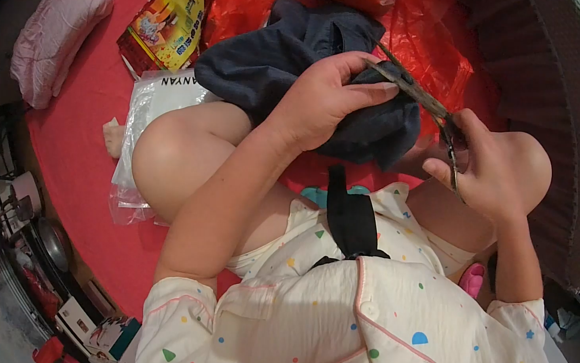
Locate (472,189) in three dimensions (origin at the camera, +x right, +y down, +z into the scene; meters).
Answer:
(0.193, 0.004, 0.206)

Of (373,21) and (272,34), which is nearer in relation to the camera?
(272,34)

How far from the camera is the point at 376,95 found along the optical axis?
204 millimetres

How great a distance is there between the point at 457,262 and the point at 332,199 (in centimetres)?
26.1

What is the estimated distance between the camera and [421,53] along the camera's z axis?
568 millimetres

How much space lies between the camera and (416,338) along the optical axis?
0.145 m

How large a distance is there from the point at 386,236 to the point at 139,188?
319mm

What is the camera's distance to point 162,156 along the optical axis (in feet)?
0.828

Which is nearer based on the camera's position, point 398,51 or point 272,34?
point 272,34

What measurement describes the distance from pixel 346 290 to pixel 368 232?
11.8cm

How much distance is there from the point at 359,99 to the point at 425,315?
0.198 metres

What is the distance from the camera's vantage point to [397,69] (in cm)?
19.3

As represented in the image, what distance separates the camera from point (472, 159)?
209mm

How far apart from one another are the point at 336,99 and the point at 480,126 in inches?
6.62

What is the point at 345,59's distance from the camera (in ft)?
0.699

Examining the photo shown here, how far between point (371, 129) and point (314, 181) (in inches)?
18.85

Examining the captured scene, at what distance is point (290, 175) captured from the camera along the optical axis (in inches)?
28.51

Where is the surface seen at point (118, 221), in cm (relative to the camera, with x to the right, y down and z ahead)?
(-52.2, 10.3, 59.2)

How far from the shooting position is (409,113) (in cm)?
20.9

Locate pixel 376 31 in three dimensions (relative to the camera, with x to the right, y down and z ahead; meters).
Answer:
(0.220, -0.415, 0.541)
